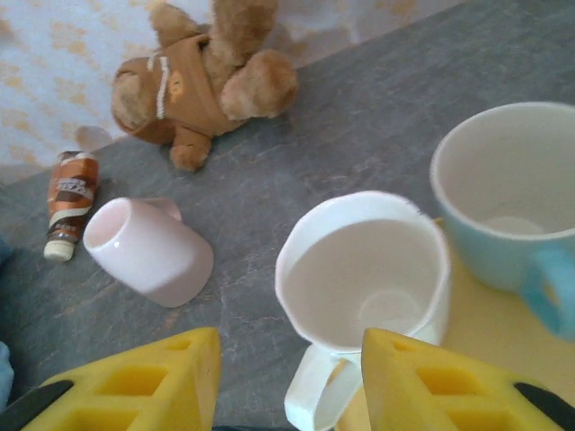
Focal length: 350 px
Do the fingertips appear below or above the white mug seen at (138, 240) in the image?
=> The fingertips appear below the white mug seen at (138, 240) in the image.
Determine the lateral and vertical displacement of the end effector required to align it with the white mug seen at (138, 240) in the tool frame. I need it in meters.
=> Move 0.129 meters left and 0.077 meters down.
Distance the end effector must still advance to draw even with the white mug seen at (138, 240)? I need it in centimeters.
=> 18.6 centimeters more.
